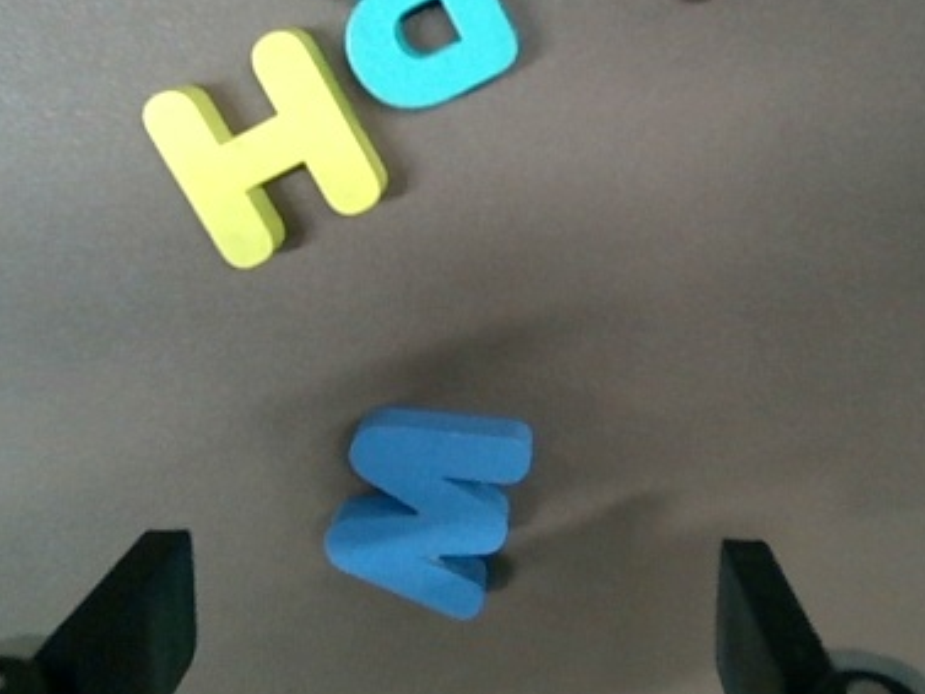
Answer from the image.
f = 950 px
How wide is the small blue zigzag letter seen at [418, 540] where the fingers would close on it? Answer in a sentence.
The span of the small blue zigzag letter seen at [418, 540] from edge to edge is 27 mm.
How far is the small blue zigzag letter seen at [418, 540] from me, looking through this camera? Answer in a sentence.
From the viewpoint of this photo, the small blue zigzag letter seen at [418, 540] is 172 mm away.
